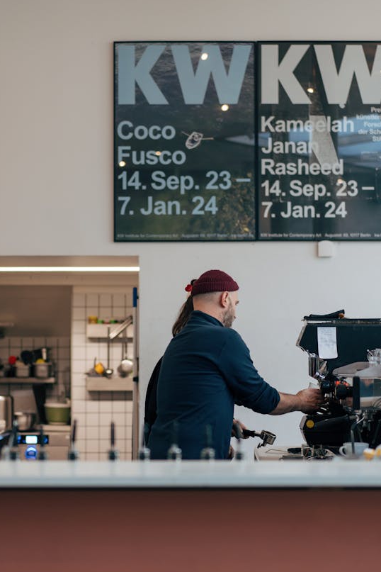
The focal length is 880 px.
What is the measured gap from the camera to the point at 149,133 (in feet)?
18.8

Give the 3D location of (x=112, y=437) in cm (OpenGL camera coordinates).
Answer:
(-19, -38, -219)

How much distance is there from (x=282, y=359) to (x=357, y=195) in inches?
46.0

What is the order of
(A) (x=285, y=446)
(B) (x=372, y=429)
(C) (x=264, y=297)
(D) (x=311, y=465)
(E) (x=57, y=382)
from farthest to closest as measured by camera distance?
(E) (x=57, y=382) > (C) (x=264, y=297) > (A) (x=285, y=446) > (B) (x=372, y=429) > (D) (x=311, y=465)

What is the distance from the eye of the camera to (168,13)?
18.9 ft

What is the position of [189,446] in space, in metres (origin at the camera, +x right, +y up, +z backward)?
(0.00, -0.60, -3.29)

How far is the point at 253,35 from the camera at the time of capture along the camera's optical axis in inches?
228

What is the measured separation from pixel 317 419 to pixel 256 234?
2.12 meters

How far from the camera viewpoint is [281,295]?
18.7 feet

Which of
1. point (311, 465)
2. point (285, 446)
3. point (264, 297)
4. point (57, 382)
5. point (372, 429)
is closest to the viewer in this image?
point (311, 465)

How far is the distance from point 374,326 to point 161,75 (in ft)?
8.53

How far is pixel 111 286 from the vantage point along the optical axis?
8.50 meters

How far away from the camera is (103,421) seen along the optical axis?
8.23 m

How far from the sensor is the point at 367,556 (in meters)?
2.34

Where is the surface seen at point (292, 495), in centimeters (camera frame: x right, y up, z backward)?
(27, -56, -235)

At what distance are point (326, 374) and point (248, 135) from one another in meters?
2.35

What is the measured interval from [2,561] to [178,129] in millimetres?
3848

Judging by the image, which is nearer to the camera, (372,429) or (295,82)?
(372,429)

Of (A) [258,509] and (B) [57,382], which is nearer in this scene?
(A) [258,509]

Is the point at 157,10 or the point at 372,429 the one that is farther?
the point at 157,10

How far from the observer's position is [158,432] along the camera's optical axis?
11.2 ft

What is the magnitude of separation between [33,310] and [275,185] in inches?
167

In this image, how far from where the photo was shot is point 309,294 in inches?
225
